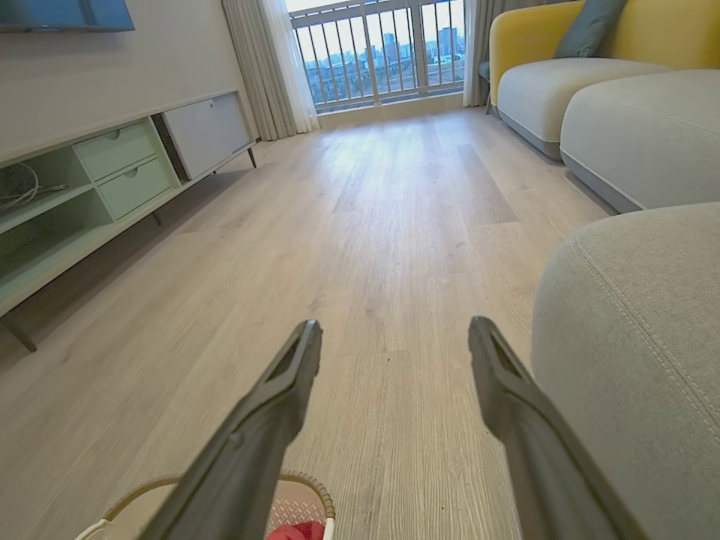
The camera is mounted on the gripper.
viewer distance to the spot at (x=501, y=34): 98.9 inches
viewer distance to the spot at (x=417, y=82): 148.2 inches
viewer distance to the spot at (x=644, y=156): 36.1 inches
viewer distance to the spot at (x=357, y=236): 56.3 inches
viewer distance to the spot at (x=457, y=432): 25.0 inches
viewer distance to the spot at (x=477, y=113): 123.6 inches
